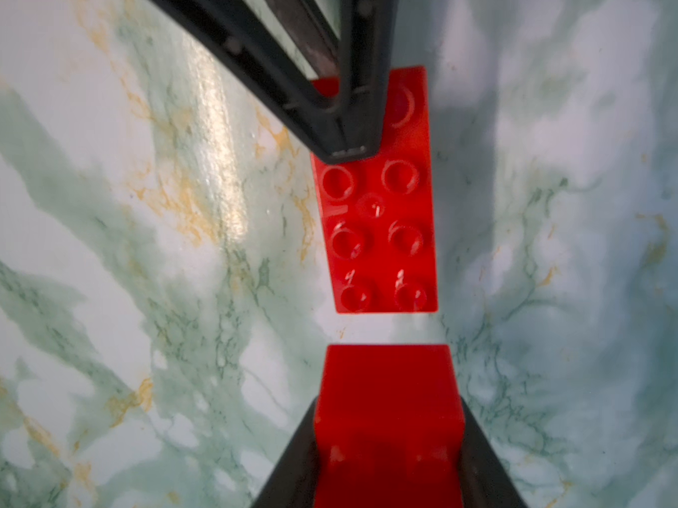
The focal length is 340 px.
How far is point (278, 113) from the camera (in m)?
0.073
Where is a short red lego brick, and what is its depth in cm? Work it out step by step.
Position in the image: (376, 191)
Opposite edges: (317, 194), (431, 189)
Size in pixels = √((431 - 317)² + (194 - 189)²) = 114 px
Actual size ≈ 2.9 cm
Distance = focal length × actual size / size in pixels = 340 × 2.9 / 114 = 8.6 cm
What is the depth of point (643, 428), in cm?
16.2
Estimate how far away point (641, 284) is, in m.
0.138
